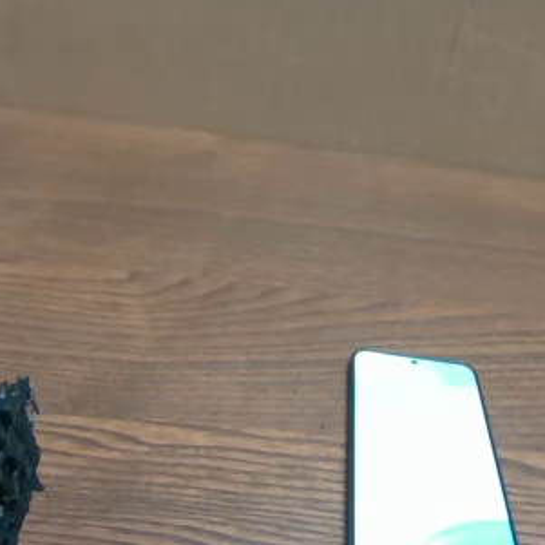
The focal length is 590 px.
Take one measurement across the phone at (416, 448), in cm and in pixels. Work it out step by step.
Real size ≈ 7.6 cm
Endpoints: (350, 448), (493, 448)
Size in pixels = 493 - 350 = 143 px
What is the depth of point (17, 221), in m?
0.42
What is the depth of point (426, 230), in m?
0.50
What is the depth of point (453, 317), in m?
0.41
